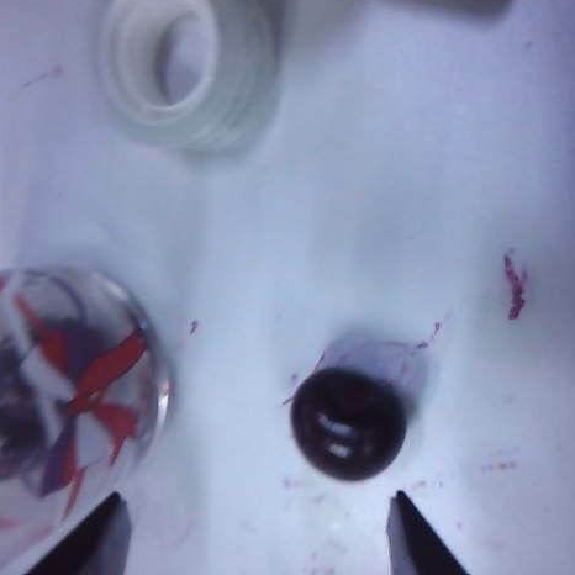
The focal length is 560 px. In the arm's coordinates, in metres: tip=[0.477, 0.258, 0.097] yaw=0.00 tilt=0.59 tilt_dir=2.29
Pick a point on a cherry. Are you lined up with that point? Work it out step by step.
Cherry: pixel (347, 422)
Where the gripper would land: (340, 421)
Offset right in the image ≈ 0.001 m
Offset up in the image ≈ -0.001 m
Image right, in the arm's axes = (cos(yaw), sin(yaw)) = (cos(0.00), sin(0.00)) = (1.000, 0.000)
Image up, in the arm's axes = (-sin(yaw), cos(yaw)) = (0.000, 1.000)
Move = offset right · image right + offset up · image up = 0.001 · (1.000, 0.000) + (-0.001) · (0.000, 1.000) = (0.001, -0.001) m
Target = tip + move = (0.477, 0.258) + (0.001, -0.001) = (0.478, 0.257) m
Length of the move = √(0.001² + (-0.001)²) = 0.001 m
Lined up (within 0.02 m)? 0.001 < 0.02, so yes
